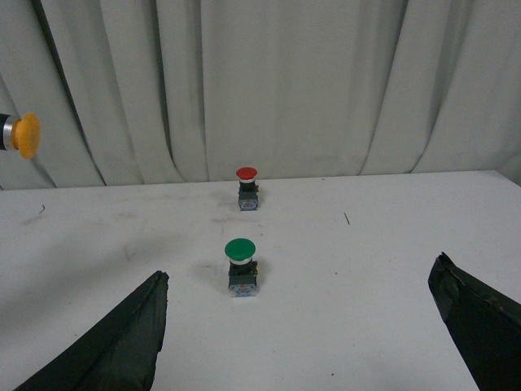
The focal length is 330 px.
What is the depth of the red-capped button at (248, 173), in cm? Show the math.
True span ≈ 3.7 cm
Edge pixels: (236, 173), (256, 173)
Apparent span = 256 - 236 = 20 px
Depth = focal length * true span / apparent span = 330 * 3.7 / 20 = 61.0 cm
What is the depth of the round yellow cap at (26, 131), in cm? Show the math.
True span ≈ 3.8 cm
Edge pixels: (26, 114), (26, 158)
Apparent span = 158 - 114 = 44 px
Depth = focal length * true span / apparent span = 330 * 3.8 / 44 = 28.5 cm
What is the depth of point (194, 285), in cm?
45.4
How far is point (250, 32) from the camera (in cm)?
52.8
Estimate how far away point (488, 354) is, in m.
0.08
